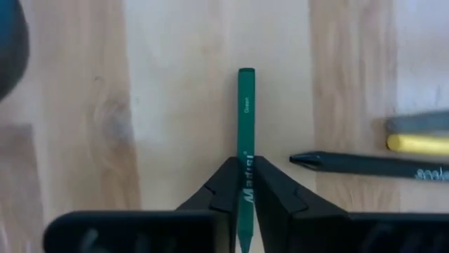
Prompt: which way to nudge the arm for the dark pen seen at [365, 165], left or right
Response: right

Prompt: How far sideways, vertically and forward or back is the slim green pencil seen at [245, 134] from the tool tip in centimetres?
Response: 0.2 centimeters left, 2.0 centimeters up, 0.7 centimeters back

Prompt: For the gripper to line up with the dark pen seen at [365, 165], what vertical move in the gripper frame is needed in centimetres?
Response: 0.4 centimeters up

